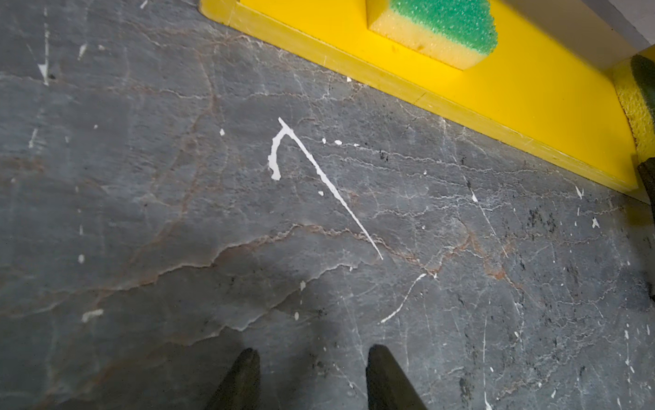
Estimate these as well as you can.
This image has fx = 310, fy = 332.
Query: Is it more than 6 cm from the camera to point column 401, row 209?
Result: yes
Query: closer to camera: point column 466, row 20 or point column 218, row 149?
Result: point column 218, row 149
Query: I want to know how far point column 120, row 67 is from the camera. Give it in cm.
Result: roughly 10.0 cm
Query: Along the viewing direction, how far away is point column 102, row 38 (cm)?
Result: roughly 9.9 cm
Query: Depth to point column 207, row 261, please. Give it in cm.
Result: roughly 10.0 cm
